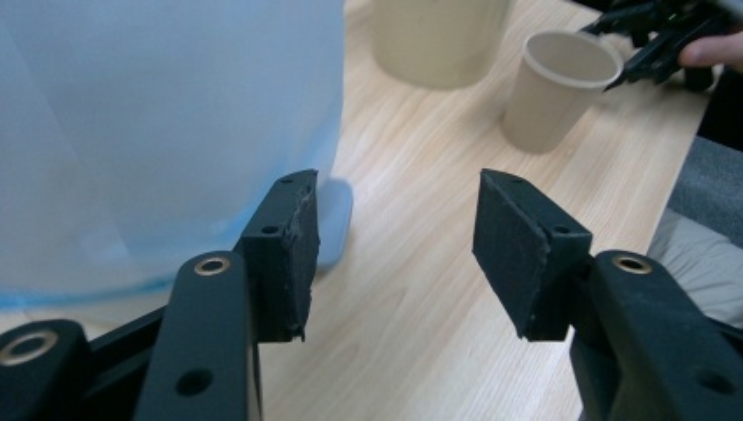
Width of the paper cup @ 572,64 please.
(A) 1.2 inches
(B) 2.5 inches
B

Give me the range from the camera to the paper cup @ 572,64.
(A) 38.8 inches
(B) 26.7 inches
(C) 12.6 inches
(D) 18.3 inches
C

